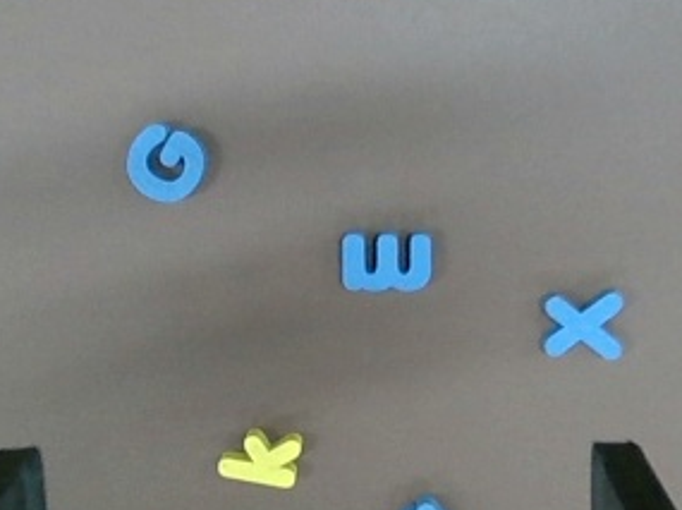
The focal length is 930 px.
### narrower than 3 inches, the curled blue letter at 166,164?
yes

### How far does the curled blue letter at 166,164 lie from the point of view of this shot?
15 inches

